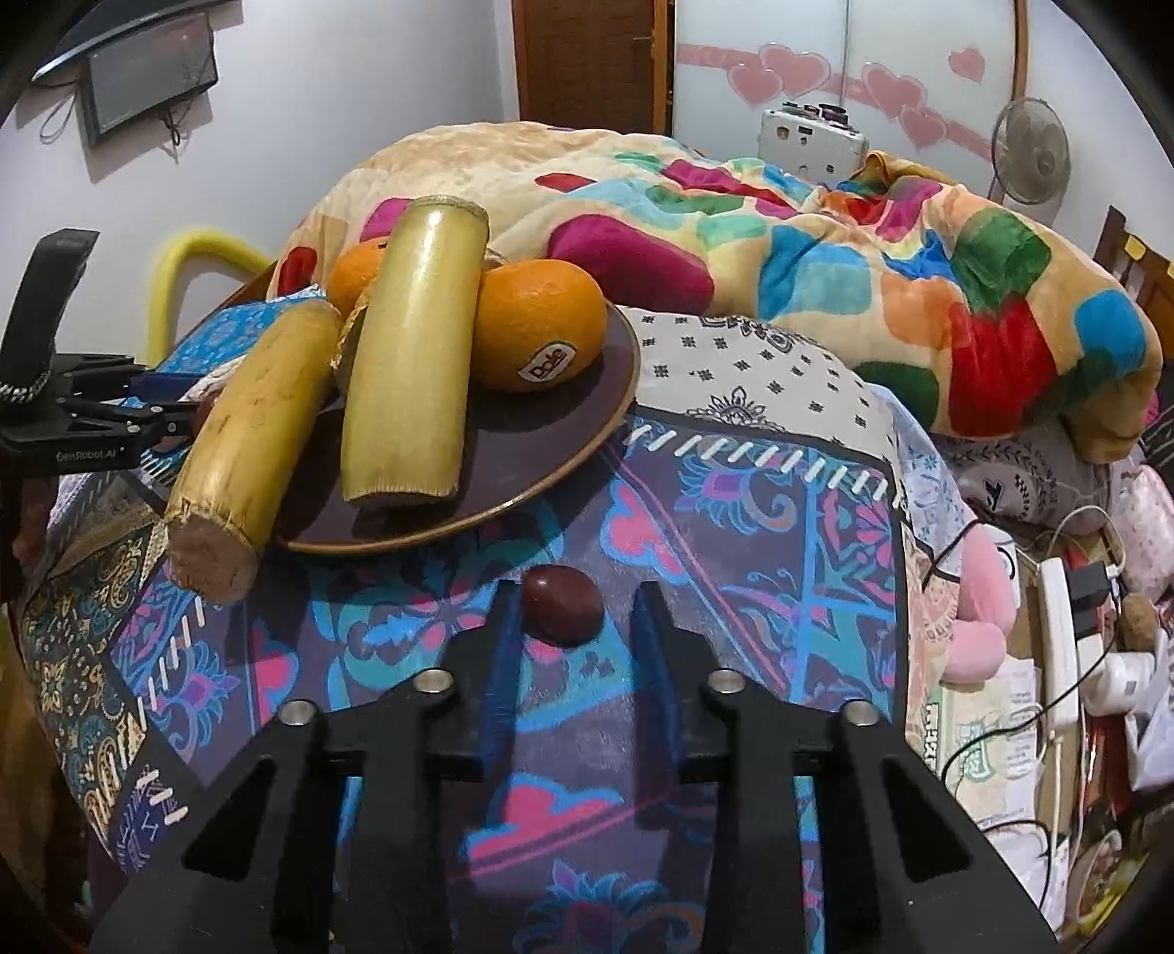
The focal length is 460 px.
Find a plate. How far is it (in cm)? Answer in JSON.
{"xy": [587, 434], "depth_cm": 14.4}
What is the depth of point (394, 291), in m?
0.123
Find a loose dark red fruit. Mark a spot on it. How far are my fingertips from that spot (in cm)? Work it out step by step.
Where the fingertips would meet: at (577, 612), depth ≈ 12.9 cm
Loose dark red fruit: at (561, 606), depth ≈ 11.7 cm
Ahead = object depth − fingertip depth = 11.7 − 12.9 = -1.2 cm
Right of the fingertips ≈ -0.4 cm
Down from the fingertips ≈ -0.5 cm
Total distance = √(ahead² + right² + down²) = √((-1.2)² + (-0.4)² + (-0.5)²) = 1.4 cm
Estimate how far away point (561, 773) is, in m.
0.097
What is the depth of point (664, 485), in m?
0.152
